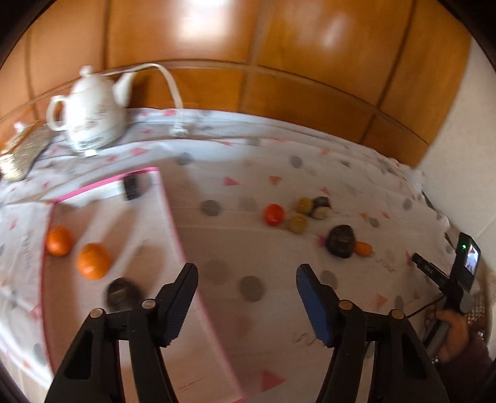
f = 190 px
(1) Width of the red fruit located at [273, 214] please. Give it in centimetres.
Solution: 3.0
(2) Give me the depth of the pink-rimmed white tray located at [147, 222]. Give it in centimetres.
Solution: 21.9
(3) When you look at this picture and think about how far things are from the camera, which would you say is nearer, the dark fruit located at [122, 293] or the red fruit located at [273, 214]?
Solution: dark fruit
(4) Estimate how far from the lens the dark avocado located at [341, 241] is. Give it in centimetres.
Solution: 24.0
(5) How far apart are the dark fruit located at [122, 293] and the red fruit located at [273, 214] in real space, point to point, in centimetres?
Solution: 20.1
